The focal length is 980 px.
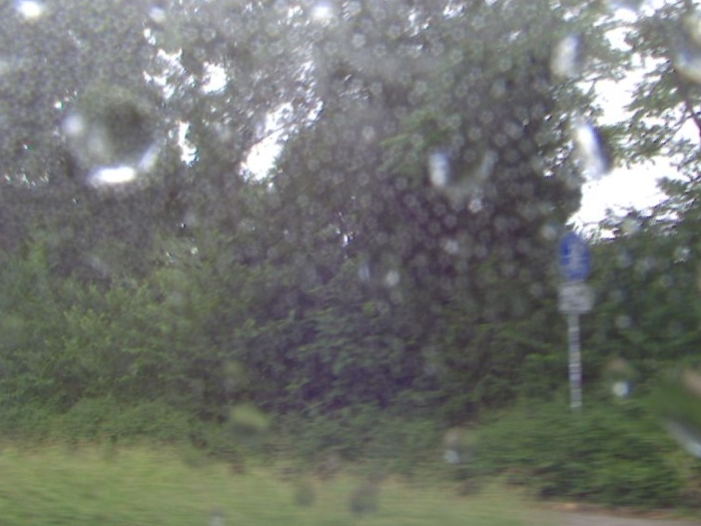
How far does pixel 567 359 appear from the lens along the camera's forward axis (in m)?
12.0

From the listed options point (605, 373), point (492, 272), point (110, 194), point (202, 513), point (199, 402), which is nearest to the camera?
point (202, 513)

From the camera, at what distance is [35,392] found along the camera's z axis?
702 inches

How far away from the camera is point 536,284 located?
13407mm

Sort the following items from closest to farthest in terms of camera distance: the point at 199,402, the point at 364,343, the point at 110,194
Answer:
the point at 364,343 → the point at 199,402 → the point at 110,194

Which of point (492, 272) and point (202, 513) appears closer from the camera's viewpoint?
point (202, 513)

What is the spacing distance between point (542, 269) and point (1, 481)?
334 inches

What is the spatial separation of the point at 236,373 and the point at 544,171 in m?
6.05

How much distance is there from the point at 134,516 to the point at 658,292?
7.59m

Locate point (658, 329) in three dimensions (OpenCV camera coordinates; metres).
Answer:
(3.72, 0.78, 11.89)

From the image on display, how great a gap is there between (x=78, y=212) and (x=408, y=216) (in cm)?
1651

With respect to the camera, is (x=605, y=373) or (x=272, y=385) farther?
(x=272, y=385)

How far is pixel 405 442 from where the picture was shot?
1262cm

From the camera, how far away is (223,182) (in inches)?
592

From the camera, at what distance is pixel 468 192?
1557cm

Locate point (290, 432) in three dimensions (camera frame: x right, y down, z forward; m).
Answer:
(-0.90, 2.47, 14.72)

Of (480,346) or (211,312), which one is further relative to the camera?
(211,312)

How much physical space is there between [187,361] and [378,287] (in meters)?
3.57

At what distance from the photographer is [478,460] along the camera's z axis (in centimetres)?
1144

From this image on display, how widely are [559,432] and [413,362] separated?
10.8 ft

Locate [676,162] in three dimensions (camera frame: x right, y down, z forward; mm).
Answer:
(6452, -1883, 19874)

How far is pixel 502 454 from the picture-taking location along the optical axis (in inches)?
444

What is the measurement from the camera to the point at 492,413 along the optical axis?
13.3 metres
